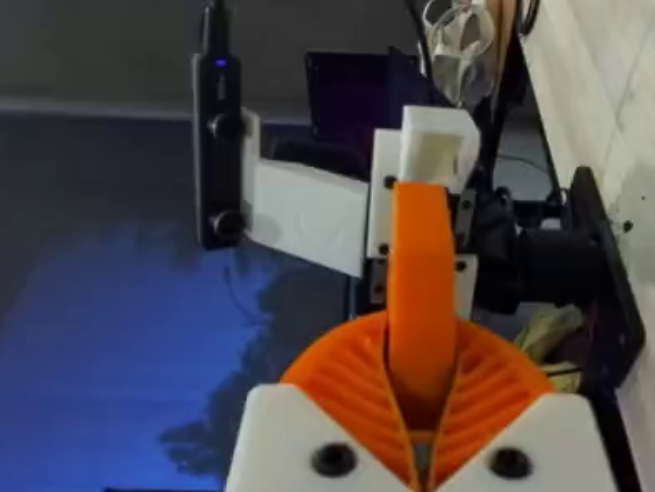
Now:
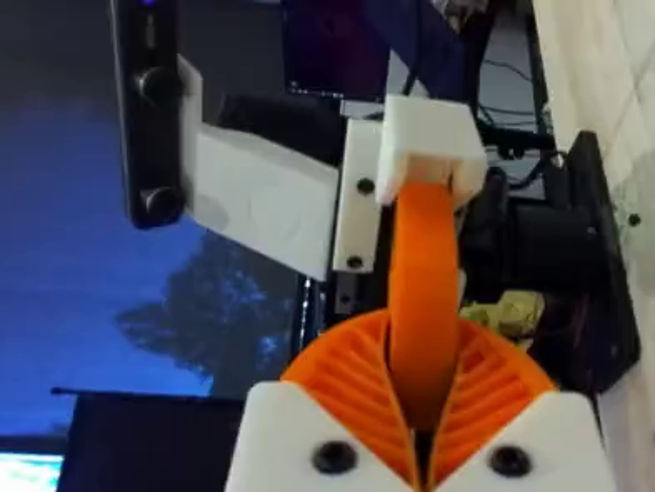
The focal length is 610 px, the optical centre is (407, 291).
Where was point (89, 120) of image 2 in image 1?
[139, 238]
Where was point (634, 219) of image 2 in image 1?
[627, 225]
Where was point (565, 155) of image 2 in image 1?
[567, 191]
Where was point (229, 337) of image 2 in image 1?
hidden
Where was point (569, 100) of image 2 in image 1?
[567, 148]
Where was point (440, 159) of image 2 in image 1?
[446, 136]
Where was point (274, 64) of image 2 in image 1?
hidden
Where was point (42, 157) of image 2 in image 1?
[96, 273]
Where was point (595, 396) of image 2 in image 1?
[614, 391]
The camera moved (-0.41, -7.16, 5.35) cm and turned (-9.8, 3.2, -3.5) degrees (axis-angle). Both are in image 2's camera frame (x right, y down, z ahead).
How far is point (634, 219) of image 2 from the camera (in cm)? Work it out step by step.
Match in image 1: (627, 225)
Lens distortion: small
Without the rotation = (627, 225) rotated by (9.8, -3.2, 3.5) degrees = (602, 132)
Parallax in y = 132 - 219 = -87 px
Pixels from centre = 132 - 291 = -159 px
Depth = (focal length × move down - pixels from centre × move ahead) / parallax = (610 × (-7.16) - (-159) × 5.35) / (-87) = (-4367.6 - (-850.65)) / (-87) = -3516.95 / (-87) = 40.4 cm
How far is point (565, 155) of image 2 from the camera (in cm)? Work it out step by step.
Match in image 1: (567, 191)
Lens distortion: small
Without the rotation = (567, 191) rotated by (9.8, -3.2, 3.5) degrees = (546, 91)
Parallax in y = 91 - 155 = -64 px
Pixels from centre = 91 - 291 = -200 px
Depth = (focal length × move down - pixels from centre × move ahead) / parallax = (610 × (-7.16) - (-200) × 5.35) / (-64) = (-4367.6 - (-1070)) / (-64) = -3297.6 / (-64) = 51.5 cm
